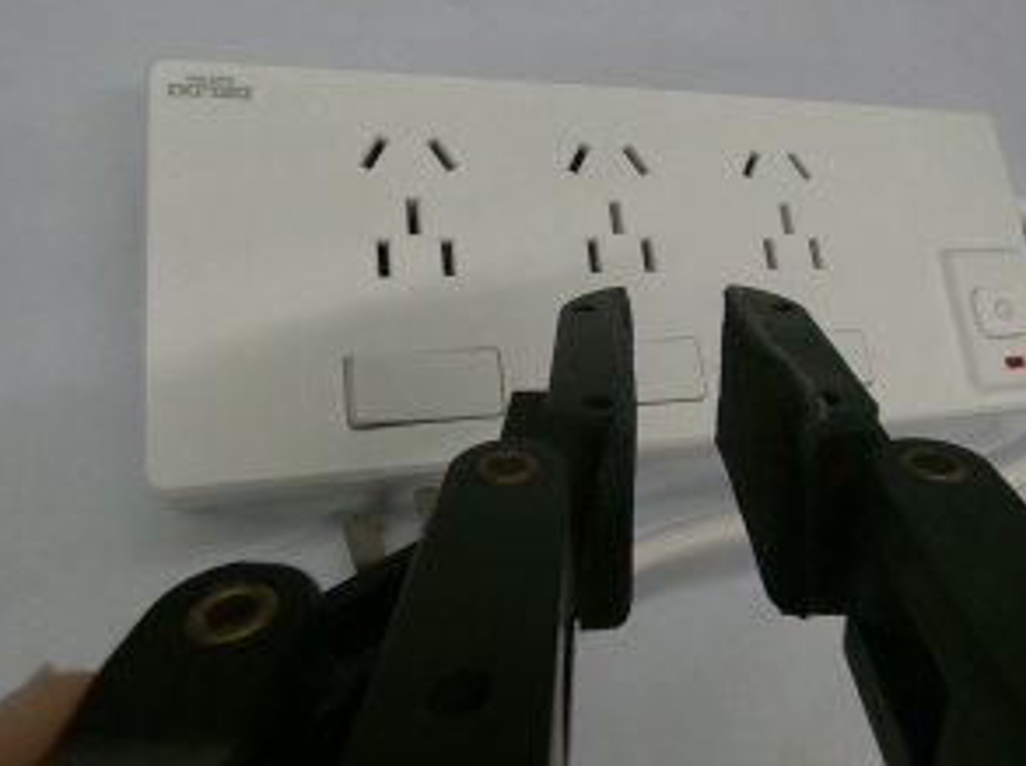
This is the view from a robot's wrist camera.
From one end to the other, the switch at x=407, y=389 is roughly 2.8 centimetres.
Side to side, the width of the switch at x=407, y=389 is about 1.3 centimetres.
